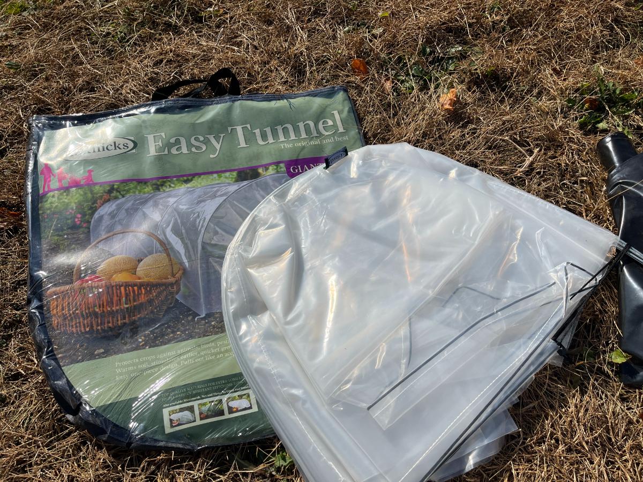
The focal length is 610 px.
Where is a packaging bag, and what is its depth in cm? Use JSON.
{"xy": [159, 251], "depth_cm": 94.2}
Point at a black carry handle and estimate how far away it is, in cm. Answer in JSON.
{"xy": [204, 84], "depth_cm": 109.1}
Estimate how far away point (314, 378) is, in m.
0.783
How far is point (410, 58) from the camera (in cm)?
120.5
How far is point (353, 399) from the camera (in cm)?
77.0
